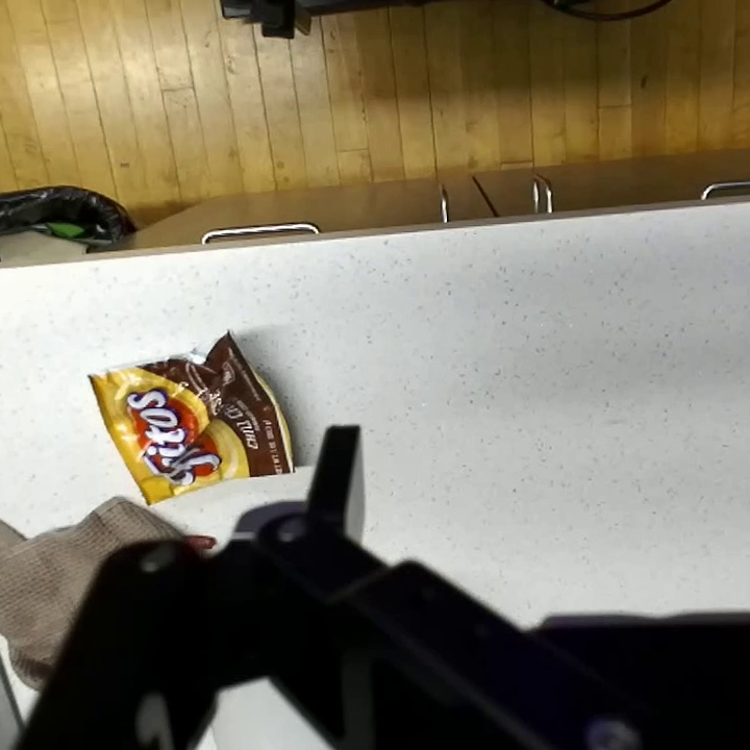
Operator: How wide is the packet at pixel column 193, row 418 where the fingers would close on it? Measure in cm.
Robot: About 11.9cm.
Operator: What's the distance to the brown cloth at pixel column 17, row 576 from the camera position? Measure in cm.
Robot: About 57.3cm.
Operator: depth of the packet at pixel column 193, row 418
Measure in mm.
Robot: About 546mm.
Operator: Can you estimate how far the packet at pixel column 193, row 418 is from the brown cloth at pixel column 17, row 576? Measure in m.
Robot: About 0.186m.
